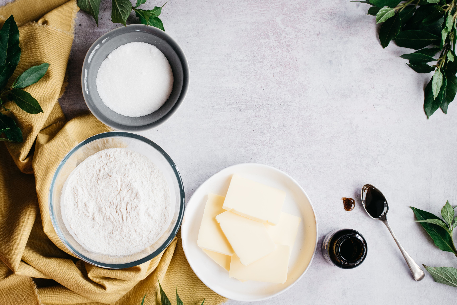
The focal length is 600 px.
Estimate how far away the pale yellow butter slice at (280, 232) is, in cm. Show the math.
Edge pixels: (263, 224), (296, 234)
True size ≈ 4.0 cm
Size in pixels = sqrt((296 - 263)^2 + (234 - 224)^2) = 34 px
Depth = focal length * true size / size in pixels = 600 * 4.0 / 34 = 70.6 cm
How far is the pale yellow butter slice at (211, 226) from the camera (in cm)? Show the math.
Edge pixels: (215, 194), (215, 252)
True size ≈ 6.5 cm
Size in pixels = 252 - 194 = 58 px
Depth = focal length * true size / size in pixels = 600 * 6.5 / 58 = 67.2 cm
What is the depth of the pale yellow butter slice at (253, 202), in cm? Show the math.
Edge pixels: (227, 190), (281, 210)
True size ≈ 6.4 cm
Size in pixels = sqrt((281 - 227)^2 + (210 - 190)^2) = 58 px
Depth = focal length * true size / size in pixels = 600 * 6.4 / 58 = 66.2 cm
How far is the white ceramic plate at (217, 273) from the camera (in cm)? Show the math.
Edge pixels: (249, 163), (249, 301)
True size ≈ 15.8 cm
Size in pixels = 301 - 163 = 138 px
Depth = focal length * true size / size in pixels = 600 * 15.8 / 138 = 68.7 cm
